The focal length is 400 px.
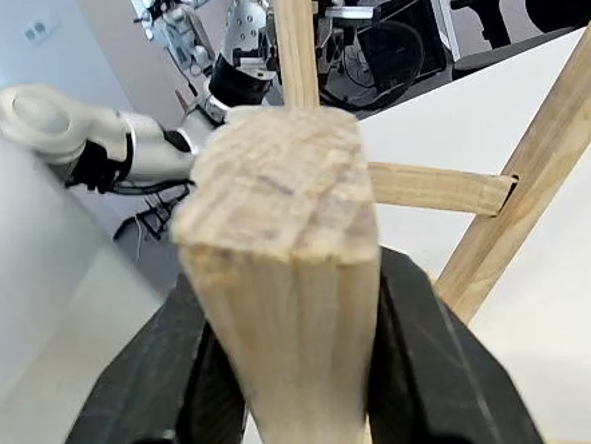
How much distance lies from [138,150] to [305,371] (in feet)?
1.384

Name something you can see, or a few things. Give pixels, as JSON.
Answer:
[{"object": "wooden leg", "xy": [288, 245]}]

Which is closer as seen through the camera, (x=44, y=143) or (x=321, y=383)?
(x=321, y=383)

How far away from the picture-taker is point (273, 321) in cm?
6.0

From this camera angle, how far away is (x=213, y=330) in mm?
65

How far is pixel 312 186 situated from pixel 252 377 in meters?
0.033

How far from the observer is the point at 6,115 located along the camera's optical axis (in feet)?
1.131

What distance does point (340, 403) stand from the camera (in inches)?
2.83

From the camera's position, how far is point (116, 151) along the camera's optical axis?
42.7cm

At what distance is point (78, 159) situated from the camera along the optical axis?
1.314ft

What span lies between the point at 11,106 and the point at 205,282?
385 millimetres

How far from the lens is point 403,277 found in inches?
2.86

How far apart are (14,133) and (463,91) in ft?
1.885

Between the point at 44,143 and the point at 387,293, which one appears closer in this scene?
the point at 387,293

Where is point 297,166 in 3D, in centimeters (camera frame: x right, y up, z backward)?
(0.0, 0.9, -6.8)

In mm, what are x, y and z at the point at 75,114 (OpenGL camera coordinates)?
(-206, 101, -391)

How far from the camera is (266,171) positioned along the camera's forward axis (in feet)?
0.220

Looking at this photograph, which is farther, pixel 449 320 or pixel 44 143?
pixel 44 143
